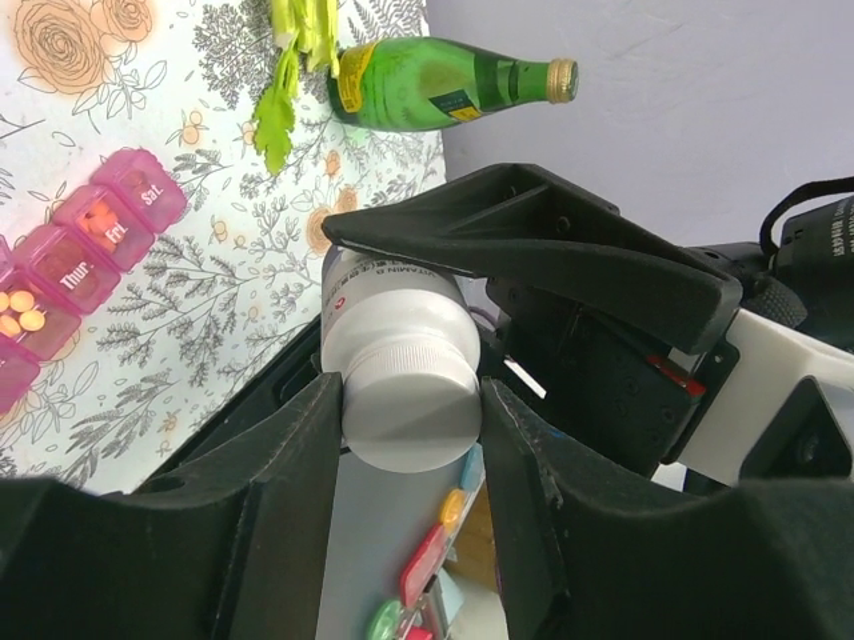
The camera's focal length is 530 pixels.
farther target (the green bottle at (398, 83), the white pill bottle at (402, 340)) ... green bottle
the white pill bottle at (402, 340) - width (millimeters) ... 48
